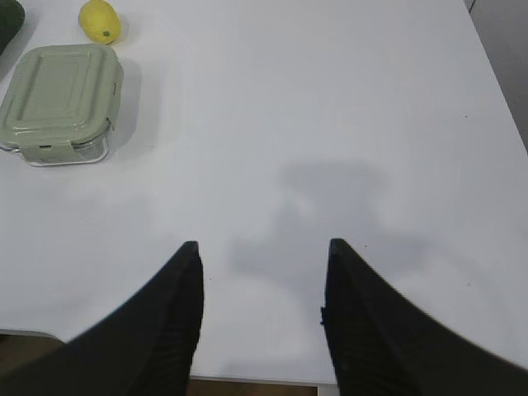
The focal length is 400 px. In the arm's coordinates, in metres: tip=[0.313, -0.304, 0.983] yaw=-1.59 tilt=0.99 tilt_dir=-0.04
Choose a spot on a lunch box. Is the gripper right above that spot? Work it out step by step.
Lunch box: at (60, 102)
Going straight down, the gripper lands at: (250, 373)
Offset right in the image: about -0.174 m
Offset up in the image: about 0.222 m
Image right, in the arm's axes = (cos(yaw), sin(yaw)) = (cos(-1.59), sin(-1.59)) = (-0.019, -1.000)
Image up, in the arm's axes = (-sin(yaw), cos(yaw)) = (1.000, -0.019)
Move = offset right * image right + offset up * image up = -0.174 * (-0.019, -1.000) + 0.222 * (1.000, -0.019) = (0.225, 0.170) m
New position = tip + move = (0.313, -0.304) + (0.225, 0.170) = (0.538, -0.134) m
Distance to move = sqrt(0.225^2 + 0.170^2) = 0.282 m
Lined up (within 0.02 m)? 0.282 >= 0.02, so no
